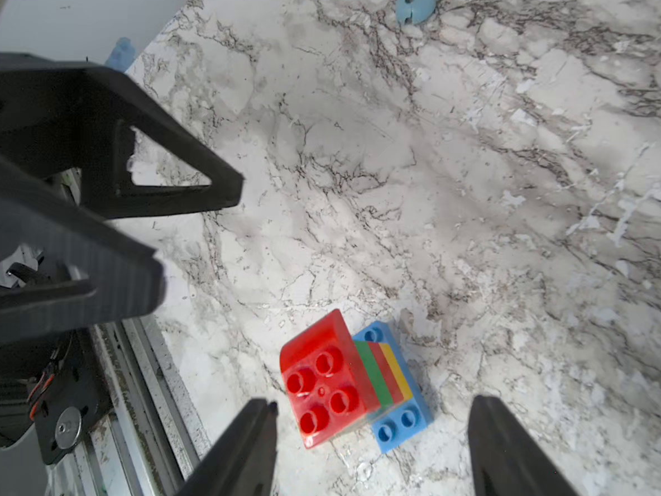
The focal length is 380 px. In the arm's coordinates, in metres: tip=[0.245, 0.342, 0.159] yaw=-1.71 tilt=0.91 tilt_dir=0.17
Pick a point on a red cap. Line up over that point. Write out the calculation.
Red cap: at (324, 378)
Spot straight below the gripper: (456, 397)
Offset right in the picture ≈ -0.043 m
Offset up in the picture ≈ 0.008 m
Picture right, in the arm's axes = (cos(yaw), sin(yaw)) = (cos(-1.71), sin(-1.71)) = (-0.139, -0.990)
Picture up, in the arm's axes = (-sin(yaw), cos(yaw)) = (0.990, -0.139)
Move = offset right × picture right + offset up × picture up = -0.043 × (-0.139, -0.990) + 0.008 × (0.990, -0.139) = (0.014, 0.041) m
Target = tip + move = (0.245, 0.342) + (0.014, 0.041) = (0.259, 0.383) m
Length of the move = √(0.014² + 0.041²) = 0.043 m
Already lined up (within 0.02 m)? 0.043 ≥ 0.02, so no
